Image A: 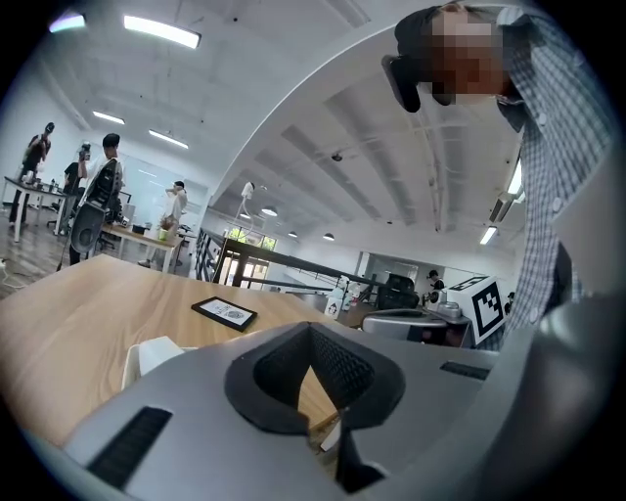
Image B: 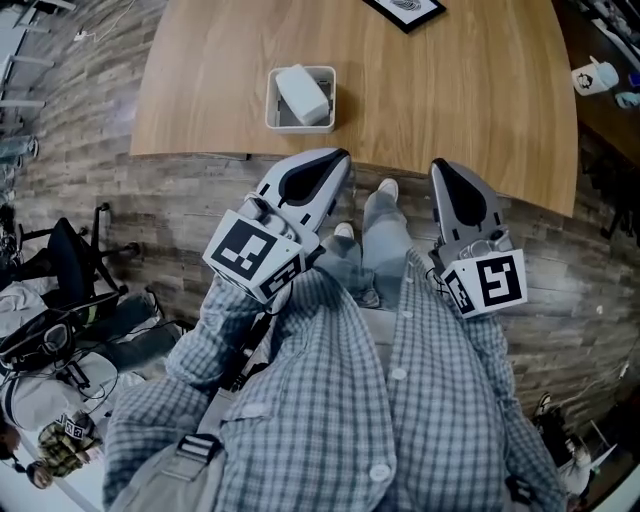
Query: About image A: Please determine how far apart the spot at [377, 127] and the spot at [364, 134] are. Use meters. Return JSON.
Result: {"value_m": 0.31}
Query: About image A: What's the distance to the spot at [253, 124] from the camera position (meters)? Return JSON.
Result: {"value_m": 2.66}
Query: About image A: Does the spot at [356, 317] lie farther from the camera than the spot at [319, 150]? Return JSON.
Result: {"value": false}
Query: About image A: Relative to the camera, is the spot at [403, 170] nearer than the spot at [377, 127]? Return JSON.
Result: {"value": false}
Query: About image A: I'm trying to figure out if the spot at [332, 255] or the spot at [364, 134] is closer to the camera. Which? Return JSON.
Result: {"value": "spot at [364, 134]"}
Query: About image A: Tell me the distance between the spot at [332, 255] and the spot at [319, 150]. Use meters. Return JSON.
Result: {"value_m": 4.00}
